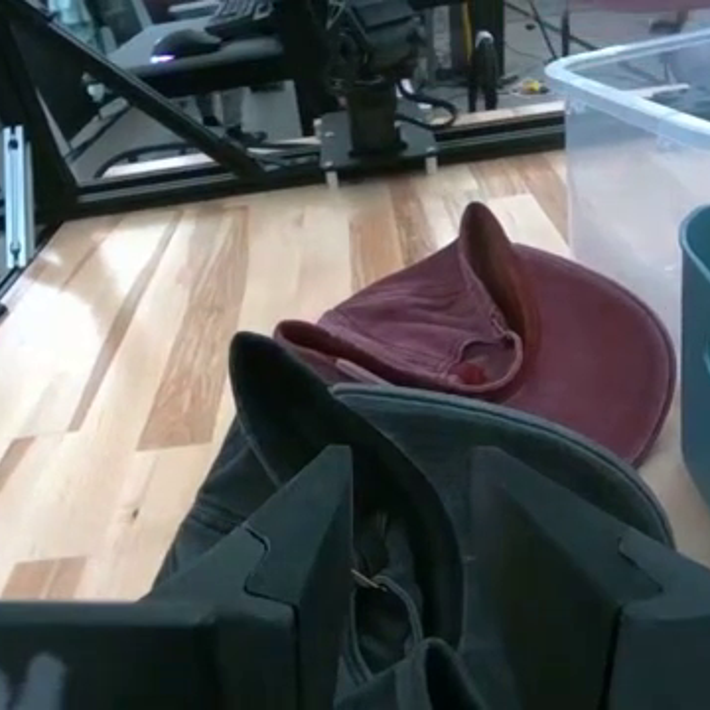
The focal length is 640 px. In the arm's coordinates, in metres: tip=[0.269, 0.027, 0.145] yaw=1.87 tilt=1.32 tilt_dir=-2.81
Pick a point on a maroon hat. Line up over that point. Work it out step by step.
Maroon hat: at (496, 324)
Where the gripper would land: below the picture
Offset right in the picture ~ 0.062 m
Offset up in the picture ~ 0.254 m
Picture right, in the arm's axes = (cos(yaw), sin(yaw)) = (cos(1.87), sin(1.87)) = (-0.295, 0.956)
Picture up, in the arm's axes = (-sin(yaw), cos(yaw)) = (-0.956, -0.295)
Move = offset right * picture right + offset up * picture up = 0.062 * (-0.295, 0.956) + 0.254 * (-0.956, -0.295) = (-0.261, -0.016) m
New position = tip + move = (0.269, 0.027) + (-0.261, -0.016) = (0.008, 0.011) m
Distance to move = sqrt((-0.261)**2 + (-0.016)**2) = 0.261 m
Already lined up (within 0.02 m)? 0.261 >= 0.02, so no
